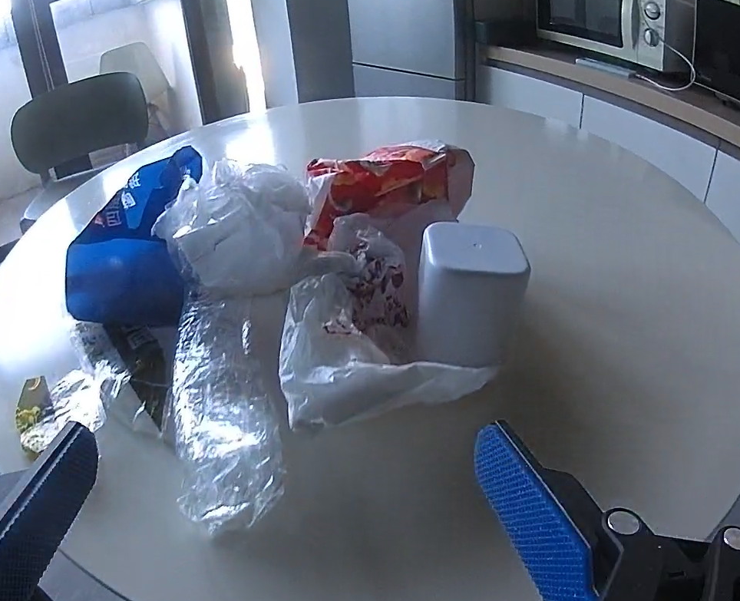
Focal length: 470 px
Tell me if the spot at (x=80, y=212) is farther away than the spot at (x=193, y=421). yes
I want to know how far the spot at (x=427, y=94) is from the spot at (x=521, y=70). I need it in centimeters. 33.0
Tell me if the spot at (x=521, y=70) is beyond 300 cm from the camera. no
